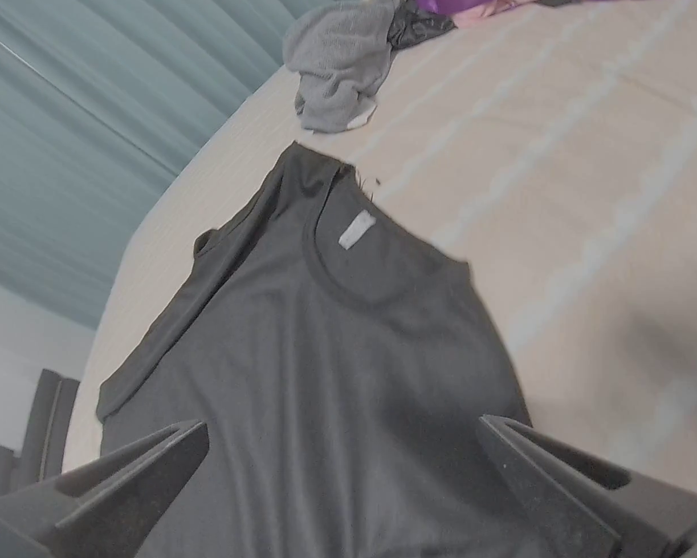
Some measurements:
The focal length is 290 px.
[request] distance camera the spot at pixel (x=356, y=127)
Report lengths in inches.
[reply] Maybe 13.0 in.
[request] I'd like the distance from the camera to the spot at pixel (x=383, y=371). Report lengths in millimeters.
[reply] Somewhere near 165 mm.
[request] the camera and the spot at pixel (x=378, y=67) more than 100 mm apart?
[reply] Yes
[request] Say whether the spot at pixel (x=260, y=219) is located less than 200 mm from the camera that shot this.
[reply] No
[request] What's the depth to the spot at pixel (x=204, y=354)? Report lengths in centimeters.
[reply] The spot at pixel (x=204, y=354) sits about 28.2 cm away.
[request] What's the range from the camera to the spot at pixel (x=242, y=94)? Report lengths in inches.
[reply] 49.3 in from the camera.
